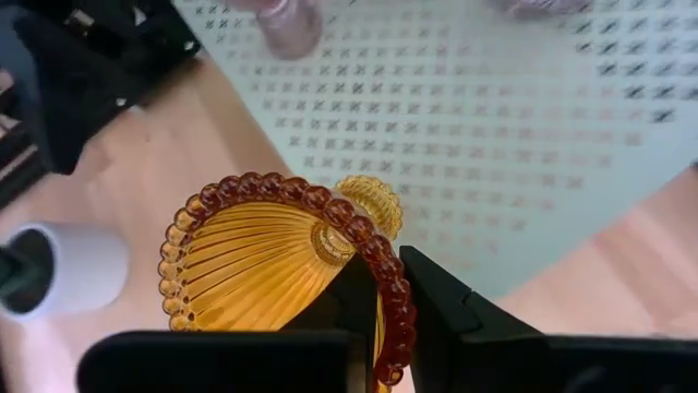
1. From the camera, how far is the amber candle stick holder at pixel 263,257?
10.9 centimeters.
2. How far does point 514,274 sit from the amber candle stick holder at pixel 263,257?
roughly 11.8 centimeters
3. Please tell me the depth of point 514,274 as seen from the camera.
Approximately 16.3 centimeters.
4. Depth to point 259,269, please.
Approximately 10.9 centimeters.
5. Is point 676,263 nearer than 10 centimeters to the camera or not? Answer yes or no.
no
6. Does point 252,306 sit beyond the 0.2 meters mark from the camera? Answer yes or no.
no
